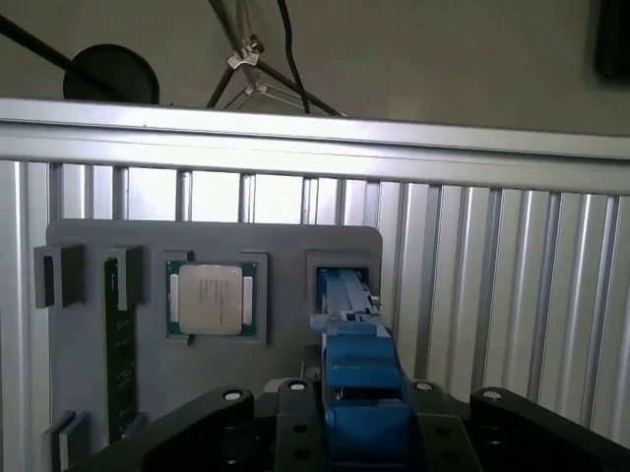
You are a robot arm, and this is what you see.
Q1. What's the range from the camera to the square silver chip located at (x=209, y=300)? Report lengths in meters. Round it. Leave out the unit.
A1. 0.21

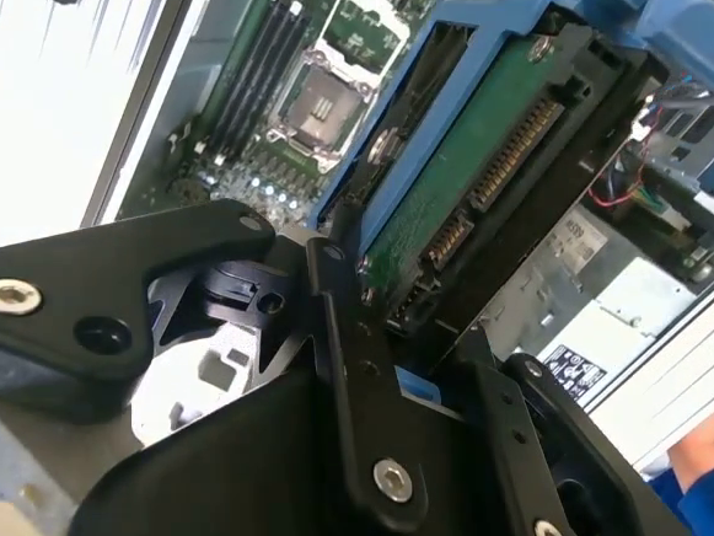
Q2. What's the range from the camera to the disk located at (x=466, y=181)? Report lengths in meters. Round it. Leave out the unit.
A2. 0.11

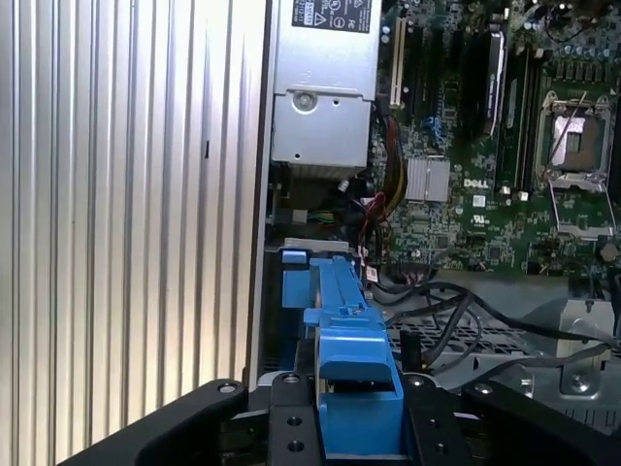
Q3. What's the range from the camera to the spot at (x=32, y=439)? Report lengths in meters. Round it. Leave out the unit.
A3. 0.41

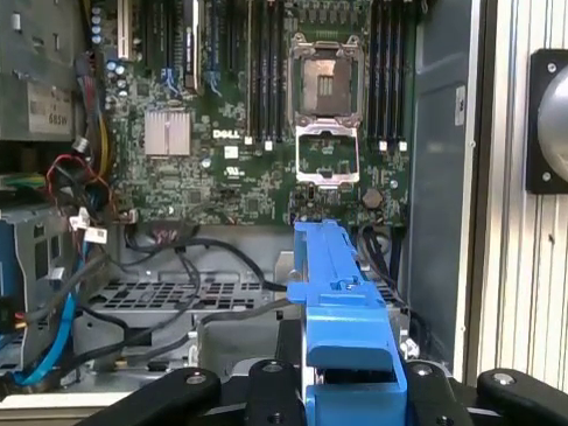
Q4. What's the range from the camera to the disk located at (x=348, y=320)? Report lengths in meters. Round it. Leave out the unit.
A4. 0.11

